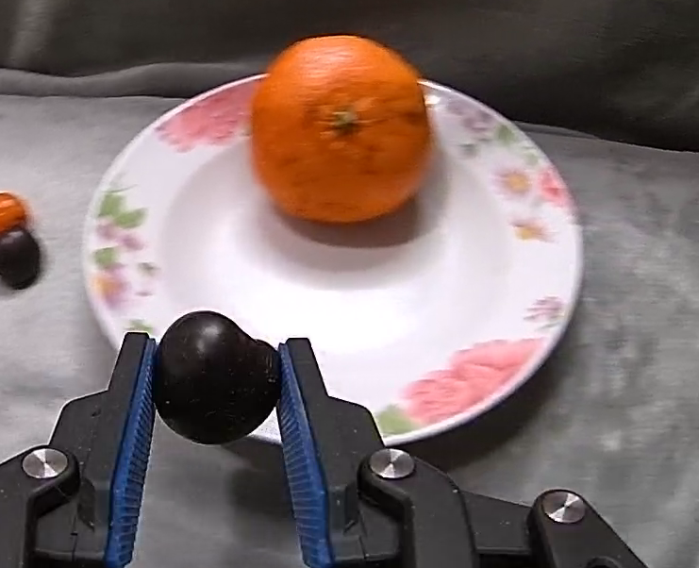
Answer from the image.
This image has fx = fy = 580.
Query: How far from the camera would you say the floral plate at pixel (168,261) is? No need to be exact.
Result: I'd say 205 mm.
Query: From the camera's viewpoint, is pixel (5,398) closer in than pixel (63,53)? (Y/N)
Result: Y
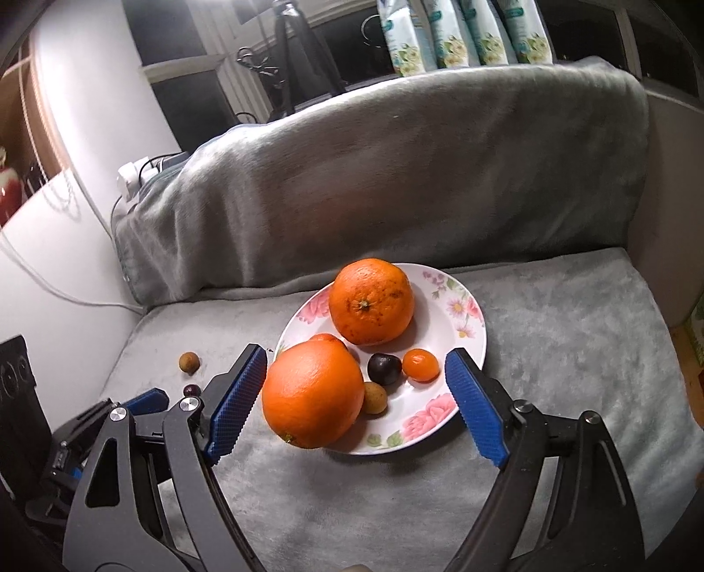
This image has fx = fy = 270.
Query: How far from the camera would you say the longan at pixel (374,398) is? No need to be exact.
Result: I'd say 180 mm.
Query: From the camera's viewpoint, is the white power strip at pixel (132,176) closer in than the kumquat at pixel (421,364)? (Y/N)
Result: N
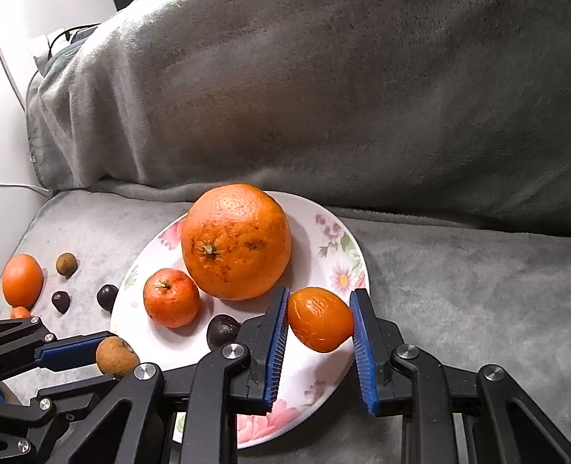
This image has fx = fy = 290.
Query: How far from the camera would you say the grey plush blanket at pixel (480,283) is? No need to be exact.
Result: I'd say 151 mm.
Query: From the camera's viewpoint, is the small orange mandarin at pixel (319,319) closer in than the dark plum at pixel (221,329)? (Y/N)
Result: Y
